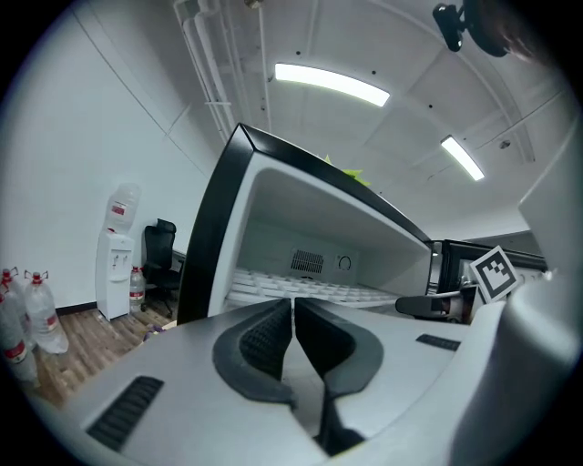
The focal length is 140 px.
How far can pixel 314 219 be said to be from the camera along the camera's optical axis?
0.21m

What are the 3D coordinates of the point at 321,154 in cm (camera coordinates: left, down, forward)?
(-75.8, -201.6, 323.4)

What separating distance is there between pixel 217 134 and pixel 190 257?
10.556 ft

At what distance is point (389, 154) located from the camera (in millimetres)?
2518

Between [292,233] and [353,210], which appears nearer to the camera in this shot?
[353,210]

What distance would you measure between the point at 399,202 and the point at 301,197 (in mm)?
5503

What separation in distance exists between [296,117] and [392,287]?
10.508 ft

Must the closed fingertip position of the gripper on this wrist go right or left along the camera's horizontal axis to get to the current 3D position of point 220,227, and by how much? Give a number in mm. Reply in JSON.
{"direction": "left", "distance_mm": 54}

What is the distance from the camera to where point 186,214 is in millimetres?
2028

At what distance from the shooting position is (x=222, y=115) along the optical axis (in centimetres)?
153.8

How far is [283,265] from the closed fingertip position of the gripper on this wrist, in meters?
0.21

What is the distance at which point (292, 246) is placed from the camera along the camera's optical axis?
1.054 feet

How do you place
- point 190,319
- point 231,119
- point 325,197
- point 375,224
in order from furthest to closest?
1. point 231,119
2. point 375,224
3. point 325,197
4. point 190,319

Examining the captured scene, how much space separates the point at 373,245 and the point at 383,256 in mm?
79

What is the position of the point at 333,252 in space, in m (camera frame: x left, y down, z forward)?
(-0.115, 0.056, 0.365)

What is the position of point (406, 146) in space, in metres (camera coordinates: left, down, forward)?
(-2.430, -1.806, 2.124)

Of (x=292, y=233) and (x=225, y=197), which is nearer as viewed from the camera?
(x=225, y=197)

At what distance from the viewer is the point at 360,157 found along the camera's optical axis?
2.93m

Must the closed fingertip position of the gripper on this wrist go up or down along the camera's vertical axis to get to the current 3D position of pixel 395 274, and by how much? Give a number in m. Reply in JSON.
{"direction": "down", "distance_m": 0.050}

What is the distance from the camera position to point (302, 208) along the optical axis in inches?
6.82

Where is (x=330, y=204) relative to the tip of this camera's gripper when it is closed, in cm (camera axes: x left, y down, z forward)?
(-3.3, -8.3, 3.2)

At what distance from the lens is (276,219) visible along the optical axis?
0.25 metres

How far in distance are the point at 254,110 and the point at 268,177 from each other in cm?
322.9

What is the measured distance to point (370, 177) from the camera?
3.50 m

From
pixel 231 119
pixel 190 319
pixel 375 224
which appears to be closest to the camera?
pixel 190 319

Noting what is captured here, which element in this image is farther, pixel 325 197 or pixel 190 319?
pixel 325 197

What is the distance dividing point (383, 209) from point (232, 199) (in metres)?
0.17
